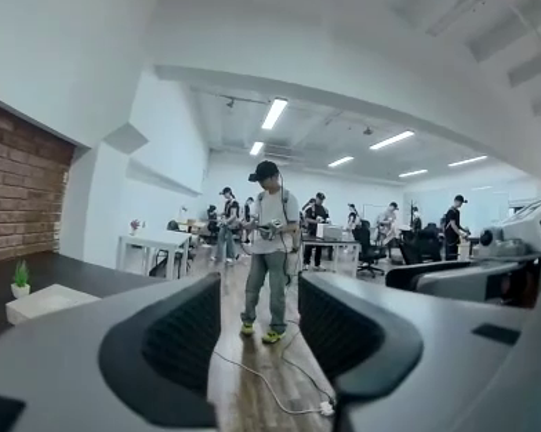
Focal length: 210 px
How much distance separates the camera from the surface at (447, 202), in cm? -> Estimated at 415.6cm.
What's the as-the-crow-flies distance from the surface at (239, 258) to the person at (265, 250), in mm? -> Best guess: 3122mm.
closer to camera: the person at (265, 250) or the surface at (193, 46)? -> The surface at (193, 46) is closer.
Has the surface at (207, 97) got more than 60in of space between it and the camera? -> yes
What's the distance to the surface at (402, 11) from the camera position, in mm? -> I'd estimate 1393mm.
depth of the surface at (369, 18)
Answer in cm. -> About 143.9cm from the camera.
